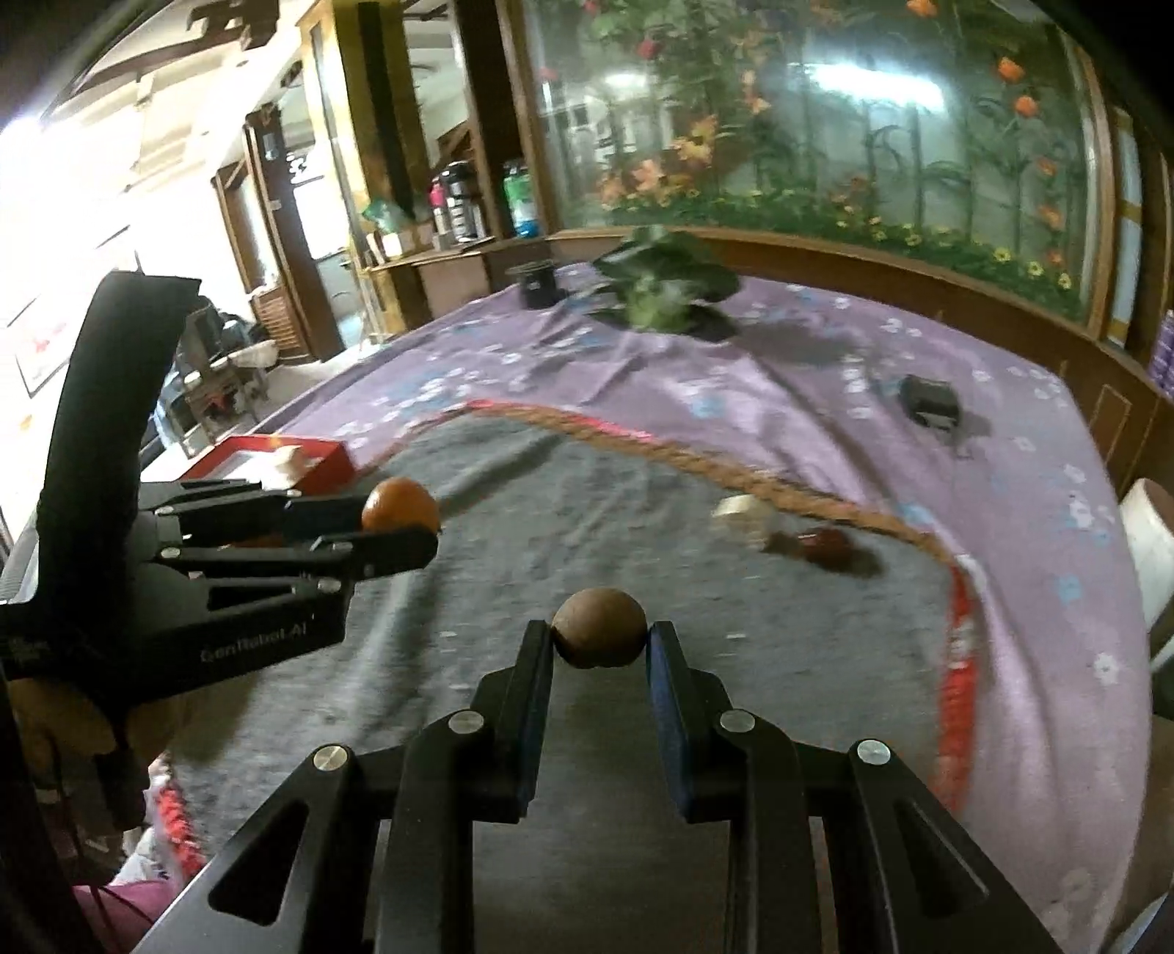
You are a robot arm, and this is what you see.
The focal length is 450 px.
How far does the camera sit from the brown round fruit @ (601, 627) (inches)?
4.5 inches.
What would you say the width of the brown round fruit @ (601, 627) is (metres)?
0.025 metres.
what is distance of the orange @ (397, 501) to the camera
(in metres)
0.172 metres.
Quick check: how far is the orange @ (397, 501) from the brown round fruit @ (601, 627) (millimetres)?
106 millimetres.
